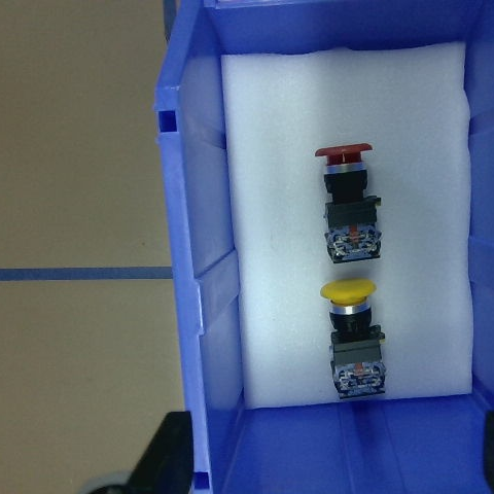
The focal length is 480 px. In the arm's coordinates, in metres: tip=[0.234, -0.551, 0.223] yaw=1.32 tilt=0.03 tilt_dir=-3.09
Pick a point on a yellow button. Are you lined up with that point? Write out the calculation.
Yellow button: pixel (345, 292)
Where the gripper would land: (327, 308)
Error right in the picture ≈ 0.012 m
Error up in the picture ≈ 0.013 m
Picture right, in the arm's axes = (cos(yaw), sin(yaw)) = (cos(1.32), sin(1.32)) = (0.248, 0.969)
Picture up, in the arm's axes = (-sin(yaw), cos(yaw)) = (-0.969, 0.248)
Move = error right × picture right + error up × picture up = 0.012 × (0.248, 0.969) + 0.013 × (-0.969, 0.248) = (-0.010, 0.015) m
New position = tip + move = (0.234, -0.551) + (-0.010, 0.015) = (0.224, -0.536) m
Distance to move = √((-0.010)² + 0.015²) = 0.018 m
Lined up (within 0.02 m)? 0.018 < 0.02, so yes
